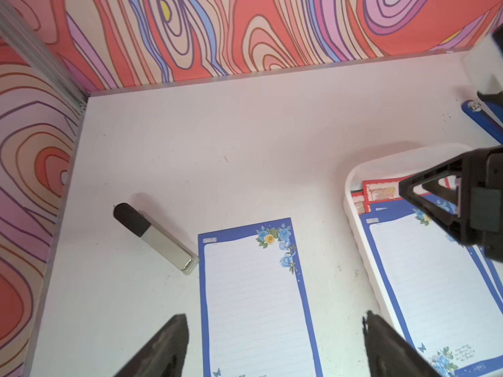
1. How distant is the blue-bordered sheet seen at column 442, row 289 from the gripper fingertips?
(A) 8.6 centimeters
(B) 82.3 centimeters
(C) 18.3 centimeters
(D) 38.8 centimeters
D
2. Find the offset of the stationery paper seen at column 260, row 350 from the fingertip point, expressed in the gripper frame.
(A) 2.0 centimeters left / 25.1 centimeters down / 14.3 centimeters forward
(B) 2.0 centimeters left / 25.1 centimeters up / 14.3 centimeters forward
(C) 2.0 centimeters right / 25.1 centimeters up / 14.3 centimeters forward
(D) 2.0 centimeters right / 25.1 centimeters down / 14.3 centimeters forward
A
